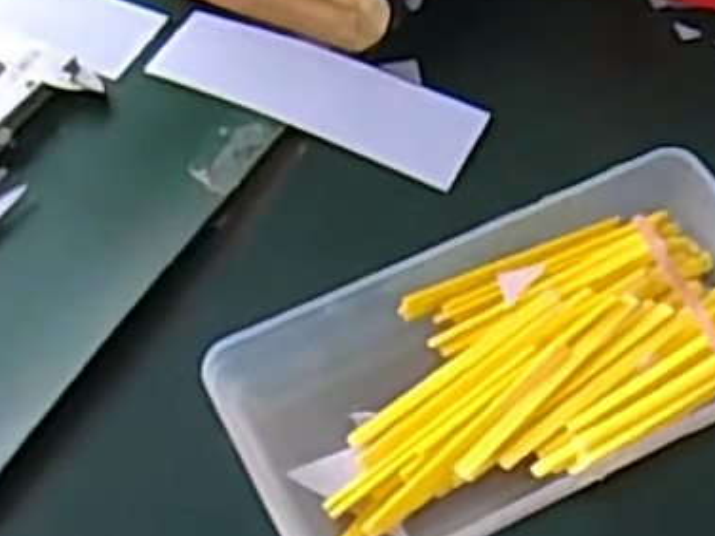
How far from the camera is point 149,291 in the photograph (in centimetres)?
36.5

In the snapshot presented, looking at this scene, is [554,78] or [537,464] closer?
[537,464]

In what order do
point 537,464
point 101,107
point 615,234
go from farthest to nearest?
1. point 101,107
2. point 615,234
3. point 537,464

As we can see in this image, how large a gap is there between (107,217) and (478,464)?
14.1 centimetres

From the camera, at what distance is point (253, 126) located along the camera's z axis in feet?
1.307

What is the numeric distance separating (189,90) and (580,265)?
0.477 ft

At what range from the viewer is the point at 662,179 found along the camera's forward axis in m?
0.362

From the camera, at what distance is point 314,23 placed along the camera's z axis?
40.8cm

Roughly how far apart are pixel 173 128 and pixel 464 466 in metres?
0.153

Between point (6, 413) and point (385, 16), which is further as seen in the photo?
point (385, 16)

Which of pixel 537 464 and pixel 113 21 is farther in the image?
pixel 113 21

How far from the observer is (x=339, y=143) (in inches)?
15.41

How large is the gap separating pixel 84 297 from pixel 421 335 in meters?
0.100

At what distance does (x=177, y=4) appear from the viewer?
0.434 m

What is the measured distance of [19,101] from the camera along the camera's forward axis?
40.5 cm

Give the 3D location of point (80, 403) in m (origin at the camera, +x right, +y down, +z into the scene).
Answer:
(-0.076, 0.037, 0.344)

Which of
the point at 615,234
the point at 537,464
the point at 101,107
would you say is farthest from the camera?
the point at 101,107

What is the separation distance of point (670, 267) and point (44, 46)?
220 mm

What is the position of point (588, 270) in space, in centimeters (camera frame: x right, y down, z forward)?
(6.4, 0.1, 34.7)

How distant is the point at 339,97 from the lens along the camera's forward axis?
40.2cm

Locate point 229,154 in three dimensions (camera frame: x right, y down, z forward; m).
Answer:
(-0.040, -0.035, 0.392)

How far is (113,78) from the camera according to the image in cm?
41.5

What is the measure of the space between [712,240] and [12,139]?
8.59 inches
